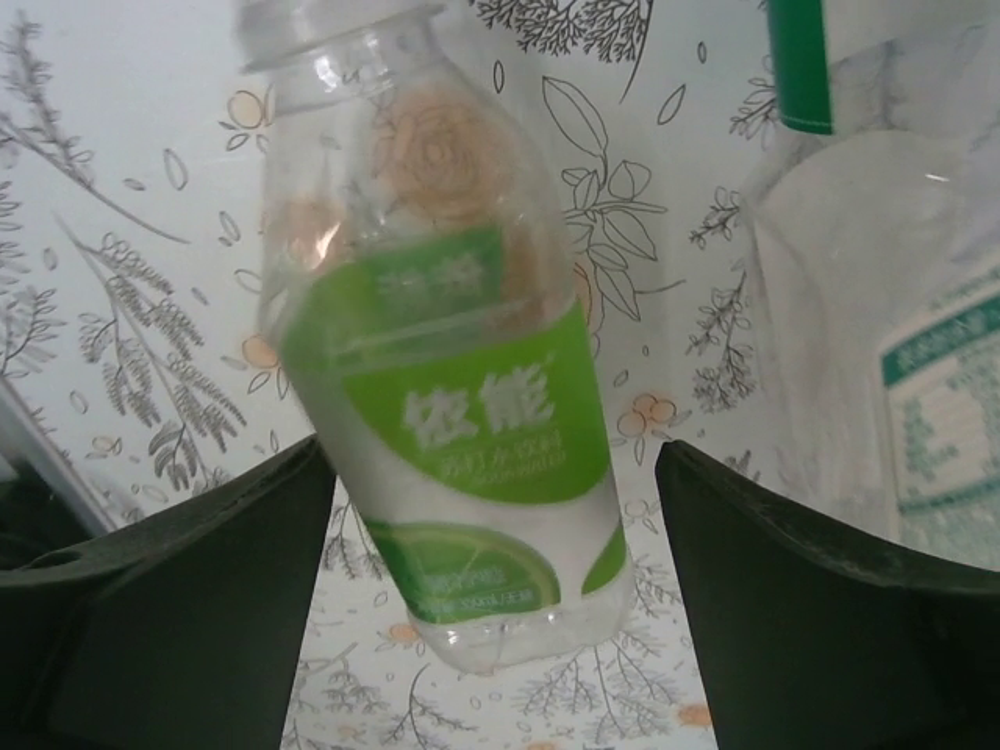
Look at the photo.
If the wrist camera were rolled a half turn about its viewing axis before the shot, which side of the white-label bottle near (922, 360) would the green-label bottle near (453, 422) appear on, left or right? right
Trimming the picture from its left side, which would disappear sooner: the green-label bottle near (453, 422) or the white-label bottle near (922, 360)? the green-label bottle
